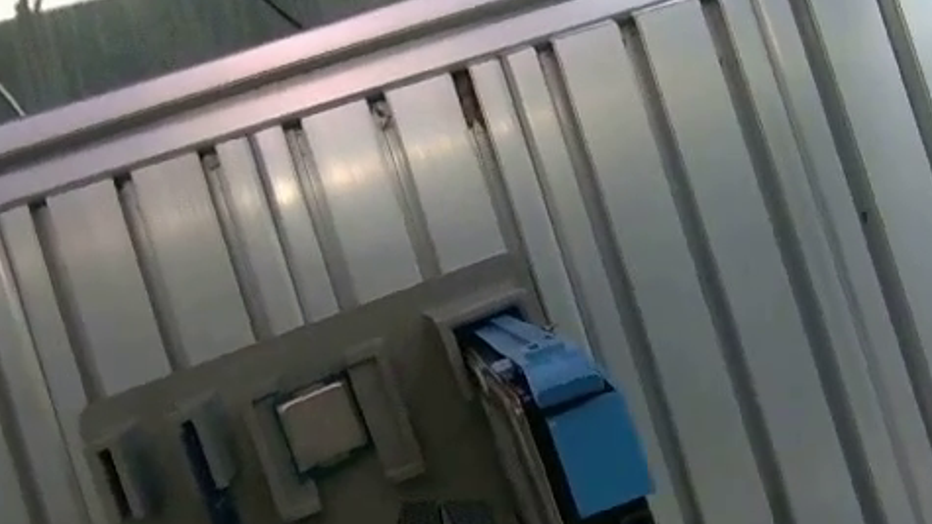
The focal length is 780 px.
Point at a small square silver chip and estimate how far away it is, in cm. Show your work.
Location: (320, 426)
Opposite edges: (308, 388), (336, 464)
Apparent span = sqrt((336 - 308)^2 + (464 - 388)^2) = 81 px
Real span ≈ 3.5 cm
Depth = focal length * real span / apparent span = 780 * 3.5 / 81 = 33.7 cm
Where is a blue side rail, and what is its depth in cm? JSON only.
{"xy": [564, 415], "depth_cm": 19.1}
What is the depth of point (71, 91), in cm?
118.8
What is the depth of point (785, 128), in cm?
35.8
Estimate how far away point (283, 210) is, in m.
0.351
